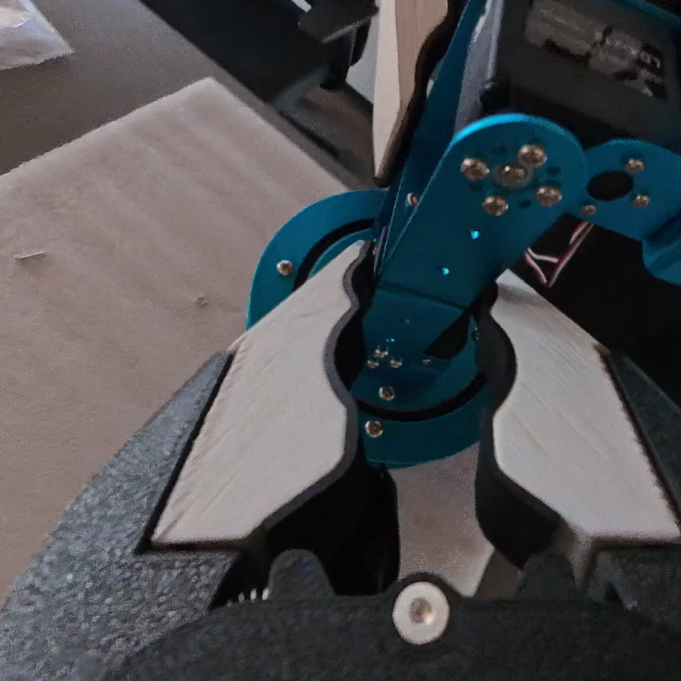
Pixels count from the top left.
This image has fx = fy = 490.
**Question:** What's the z-distance of pixel x=465, y=360 from the camera (inches)? Digits only.
**Answer:** 6.7

**Question:** Work out how far pixel x=408, y=344 is from the camera's viewpoint. (in inches) Digits only.
**Answer:** 5.6

**Question:** Can you tell how far pixel x=144, y=166 is from the camera (inches)? Digits only.
**Answer:** 11.6

**Question:** Order pixel x=433, y=633 and pixel x=229, y=405 by distance to the camera: which is closest?
**Answer:** pixel x=433, y=633

**Question:** Can you measure pixel x=465, y=360 to pixel x=277, y=460 (inches)? Digits only.
**Answer:** 4.3

**Question:** What is the distance between the camera and pixel x=277, y=460 (inches)? Digits only.
**Answer:** 3.0

**Question:** Next, the distance between pixel x=608, y=481 and pixel x=408, y=344. (in inches) Digits only.
**Answer:** 3.2

**Question:** What's the depth of pixel x=608, y=481 in this frame (inches)? Digits only.
**Answer:** 2.6

